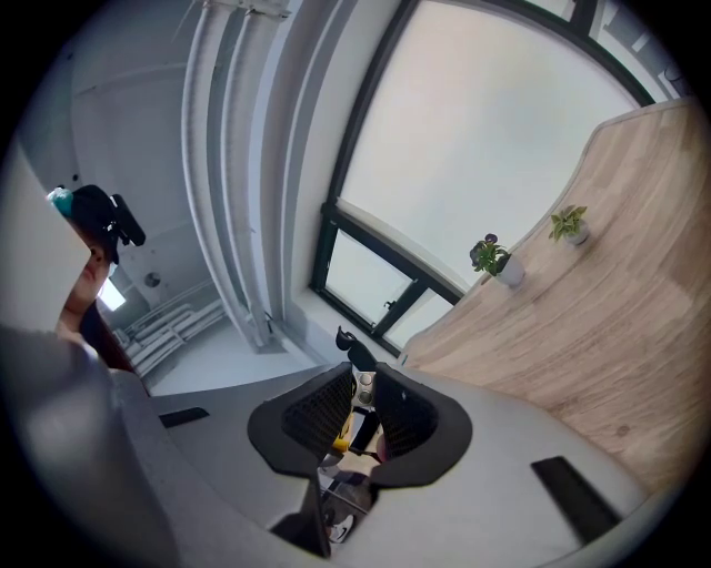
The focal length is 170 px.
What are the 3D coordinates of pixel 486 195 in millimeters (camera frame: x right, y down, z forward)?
(626, -452, 699)

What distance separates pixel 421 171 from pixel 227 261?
153.4 centimetres

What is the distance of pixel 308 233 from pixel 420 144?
3.143 ft

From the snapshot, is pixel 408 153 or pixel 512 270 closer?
pixel 512 270

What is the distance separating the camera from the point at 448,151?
2.231 ft

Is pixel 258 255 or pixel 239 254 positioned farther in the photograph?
pixel 258 255

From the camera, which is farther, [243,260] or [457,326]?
[243,260]

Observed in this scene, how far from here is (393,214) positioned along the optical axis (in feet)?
3.373

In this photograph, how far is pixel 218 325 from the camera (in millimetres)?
2030

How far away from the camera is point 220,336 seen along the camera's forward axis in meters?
1.956

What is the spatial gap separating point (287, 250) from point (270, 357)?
5.592 feet

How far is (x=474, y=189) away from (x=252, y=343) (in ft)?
8.601

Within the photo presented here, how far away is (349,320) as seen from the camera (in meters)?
1.704

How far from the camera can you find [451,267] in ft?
3.299

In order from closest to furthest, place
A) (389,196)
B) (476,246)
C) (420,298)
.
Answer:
(476,246) → (389,196) → (420,298)

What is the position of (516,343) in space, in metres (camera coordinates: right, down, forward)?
(0.304, 0.122, 0.259)

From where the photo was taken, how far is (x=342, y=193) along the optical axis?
113.0 centimetres

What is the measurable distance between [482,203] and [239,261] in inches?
62.31

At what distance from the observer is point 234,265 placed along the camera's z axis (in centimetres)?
118.5

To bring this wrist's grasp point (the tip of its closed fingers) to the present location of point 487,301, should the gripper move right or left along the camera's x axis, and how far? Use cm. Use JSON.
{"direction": "right", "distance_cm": 40.6}

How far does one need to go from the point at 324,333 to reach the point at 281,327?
2.689ft

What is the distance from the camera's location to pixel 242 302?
1815mm

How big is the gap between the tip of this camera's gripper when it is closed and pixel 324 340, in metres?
1.719

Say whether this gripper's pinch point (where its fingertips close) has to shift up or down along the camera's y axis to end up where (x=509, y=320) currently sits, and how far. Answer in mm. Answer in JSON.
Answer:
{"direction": "down", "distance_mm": 35}

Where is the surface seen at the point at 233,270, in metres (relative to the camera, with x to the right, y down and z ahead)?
(-1.132, -0.112, 1.234)

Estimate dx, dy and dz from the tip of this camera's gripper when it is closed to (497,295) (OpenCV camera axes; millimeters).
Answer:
(413, -14, 330)

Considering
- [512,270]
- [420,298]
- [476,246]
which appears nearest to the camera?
[512,270]
